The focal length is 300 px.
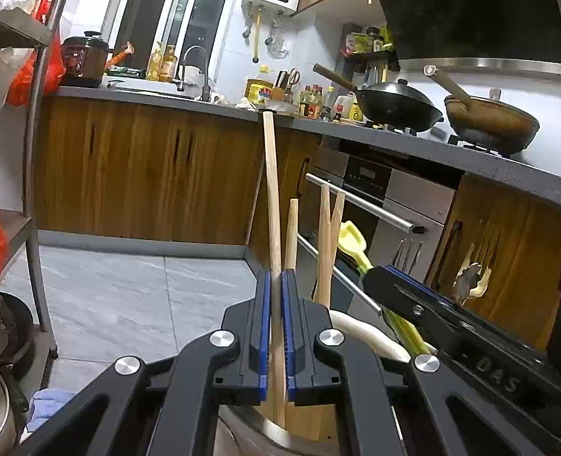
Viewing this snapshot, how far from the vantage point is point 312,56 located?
1.663 meters

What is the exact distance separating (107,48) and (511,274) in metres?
1.758

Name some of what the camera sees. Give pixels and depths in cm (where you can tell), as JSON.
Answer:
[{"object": "long wooden stick", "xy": [271, 189]}, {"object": "wooden cabinets", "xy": [139, 174], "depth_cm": 127.3}]

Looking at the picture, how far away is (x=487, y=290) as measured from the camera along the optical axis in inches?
17.91

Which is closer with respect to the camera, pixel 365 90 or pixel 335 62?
pixel 365 90

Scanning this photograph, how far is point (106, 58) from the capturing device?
3.826 ft

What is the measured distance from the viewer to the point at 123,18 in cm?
143.7

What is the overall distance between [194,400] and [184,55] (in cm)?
206.2

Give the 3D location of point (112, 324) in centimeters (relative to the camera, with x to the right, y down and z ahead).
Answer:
(-59.6, 35.6, 93.0)

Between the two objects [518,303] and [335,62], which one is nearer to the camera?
[518,303]

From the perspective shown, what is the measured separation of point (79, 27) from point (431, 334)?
198.5cm

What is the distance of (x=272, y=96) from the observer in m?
1.745

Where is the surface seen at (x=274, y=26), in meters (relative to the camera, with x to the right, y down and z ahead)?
(-0.036, -1.335, 1.693)

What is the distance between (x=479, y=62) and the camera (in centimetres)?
87.5

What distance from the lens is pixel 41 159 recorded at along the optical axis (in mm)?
1046

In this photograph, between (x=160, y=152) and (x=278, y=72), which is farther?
(x=278, y=72)

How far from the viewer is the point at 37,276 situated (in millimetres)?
591

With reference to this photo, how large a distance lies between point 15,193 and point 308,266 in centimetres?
134.9
